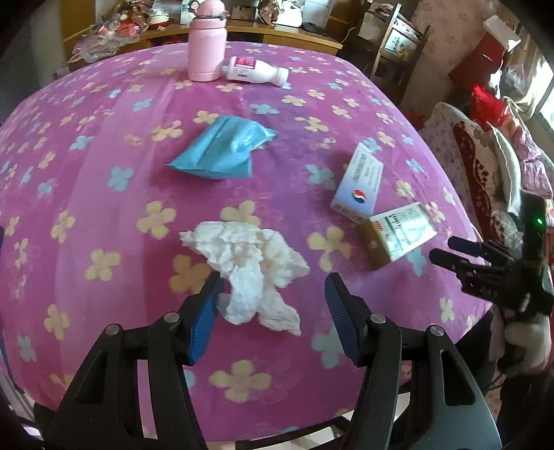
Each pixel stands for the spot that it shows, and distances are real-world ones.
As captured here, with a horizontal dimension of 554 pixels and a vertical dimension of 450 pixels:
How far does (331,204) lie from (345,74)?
517mm

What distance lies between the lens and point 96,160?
19.5cm

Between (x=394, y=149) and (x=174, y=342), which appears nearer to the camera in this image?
(x=174, y=342)

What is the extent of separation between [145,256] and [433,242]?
0.347 m

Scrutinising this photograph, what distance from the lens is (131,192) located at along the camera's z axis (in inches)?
7.34

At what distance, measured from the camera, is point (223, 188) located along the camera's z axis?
0.688 feet

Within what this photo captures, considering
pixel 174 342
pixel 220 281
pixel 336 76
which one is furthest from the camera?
pixel 336 76

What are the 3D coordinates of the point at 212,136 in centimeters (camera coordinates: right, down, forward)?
(-6.9, -10.0, 21.6)

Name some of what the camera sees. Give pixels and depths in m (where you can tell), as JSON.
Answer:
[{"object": "crumpled tissue", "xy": [249, 266], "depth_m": 0.146}, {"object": "wooden sideboard", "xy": [301, 35]}, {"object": "pink flowered tablecloth", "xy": [103, 180], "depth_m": 0.185}]

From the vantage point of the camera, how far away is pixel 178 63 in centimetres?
35.2

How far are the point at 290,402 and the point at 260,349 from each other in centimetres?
5.5

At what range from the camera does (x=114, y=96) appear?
264mm

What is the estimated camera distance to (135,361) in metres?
0.058

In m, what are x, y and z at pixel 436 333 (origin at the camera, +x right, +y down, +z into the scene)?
(0.065, 0.043, 0.059)

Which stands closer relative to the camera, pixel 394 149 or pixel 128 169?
pixel 128 169

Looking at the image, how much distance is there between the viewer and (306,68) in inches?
17.13

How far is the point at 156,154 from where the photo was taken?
215 millimetres

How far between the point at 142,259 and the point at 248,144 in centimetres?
16.0
